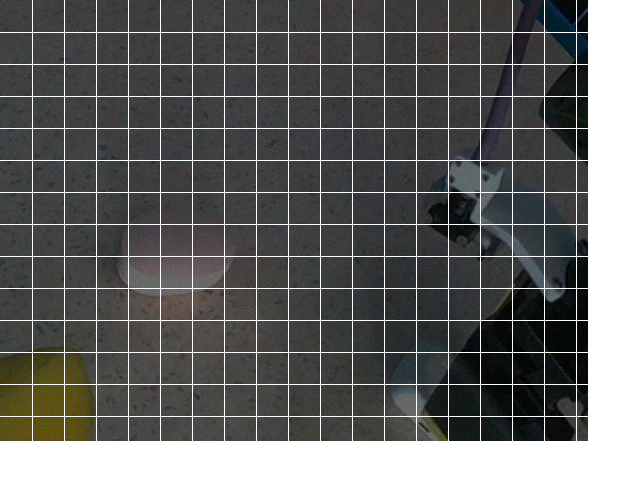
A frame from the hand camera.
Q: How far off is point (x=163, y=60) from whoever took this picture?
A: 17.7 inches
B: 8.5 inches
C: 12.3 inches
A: A: 17.7 inches
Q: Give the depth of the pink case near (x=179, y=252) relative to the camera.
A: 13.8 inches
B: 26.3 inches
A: A: 13.8 inches
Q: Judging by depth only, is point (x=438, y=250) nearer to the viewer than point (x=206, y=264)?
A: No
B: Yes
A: A: No
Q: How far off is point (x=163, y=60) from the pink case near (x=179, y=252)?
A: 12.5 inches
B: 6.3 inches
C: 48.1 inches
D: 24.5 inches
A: B: 6.3 inches
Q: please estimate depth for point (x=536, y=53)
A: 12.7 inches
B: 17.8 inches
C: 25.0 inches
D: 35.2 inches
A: C: 25.0 inches
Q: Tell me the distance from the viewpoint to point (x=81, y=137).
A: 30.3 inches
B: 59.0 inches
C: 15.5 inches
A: C: 15.5 inches
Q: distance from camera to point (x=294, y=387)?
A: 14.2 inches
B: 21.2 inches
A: A: 14.2 inches
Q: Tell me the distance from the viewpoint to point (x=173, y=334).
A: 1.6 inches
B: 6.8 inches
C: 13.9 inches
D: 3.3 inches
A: C: 13.9 inches
